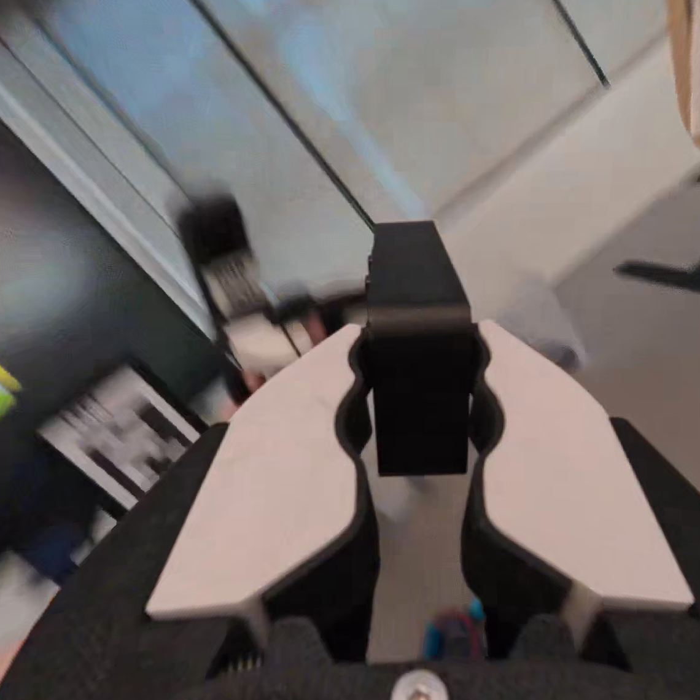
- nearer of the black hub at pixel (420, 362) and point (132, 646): point (132, 646)
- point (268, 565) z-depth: 7 cm
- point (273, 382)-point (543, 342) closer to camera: point (273, 382)
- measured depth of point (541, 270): 286 cm
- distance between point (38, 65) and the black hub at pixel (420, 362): 343 cm
